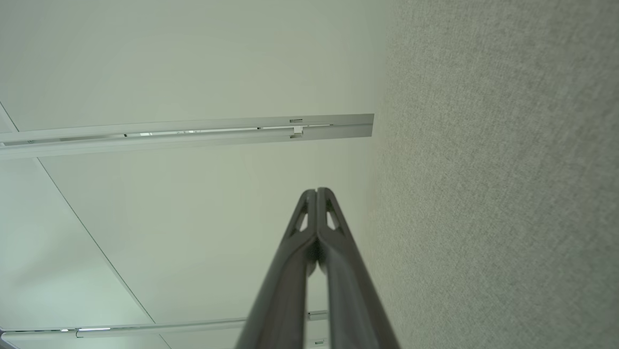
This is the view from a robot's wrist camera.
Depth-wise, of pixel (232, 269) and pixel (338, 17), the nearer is pixel (338, 17).
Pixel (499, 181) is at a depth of 15.8 centimetres.
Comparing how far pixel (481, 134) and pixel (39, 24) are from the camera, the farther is pixel (39, 24).
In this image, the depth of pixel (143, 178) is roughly 78.7 centimetres.
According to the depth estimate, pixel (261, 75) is 66.2 centimetres from the camera.
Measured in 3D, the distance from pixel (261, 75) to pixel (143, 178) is 48.0 centimetres.
